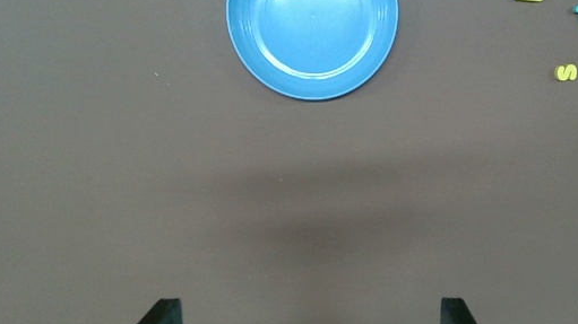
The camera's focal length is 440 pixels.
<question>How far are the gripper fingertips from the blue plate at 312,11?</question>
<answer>0.414 meters</answer>
